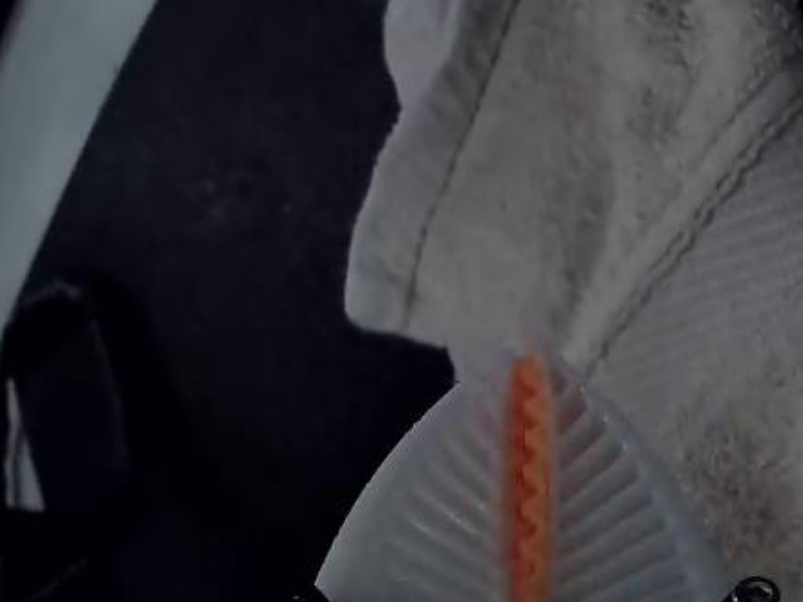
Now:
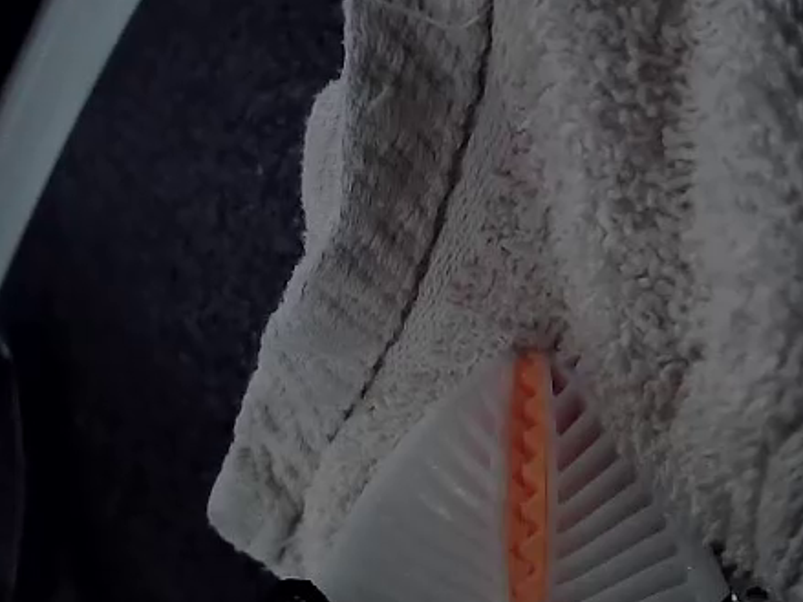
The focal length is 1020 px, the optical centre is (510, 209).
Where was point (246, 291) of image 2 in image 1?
[320, 183]
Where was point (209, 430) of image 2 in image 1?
[300, 286]
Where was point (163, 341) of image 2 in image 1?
[243, 238]
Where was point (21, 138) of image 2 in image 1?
[14, 137]
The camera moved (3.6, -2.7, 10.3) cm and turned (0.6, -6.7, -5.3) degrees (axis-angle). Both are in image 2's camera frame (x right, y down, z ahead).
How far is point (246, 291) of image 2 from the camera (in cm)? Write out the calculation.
In image 1: (320, 183)
Lens distortion: too large to triangulate
Depth ~ 21.6 cm
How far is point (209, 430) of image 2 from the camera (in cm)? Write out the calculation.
In image 1: (300, 286)
Lens distortion: too large to triangulate
Depth ~ 21.2 cm
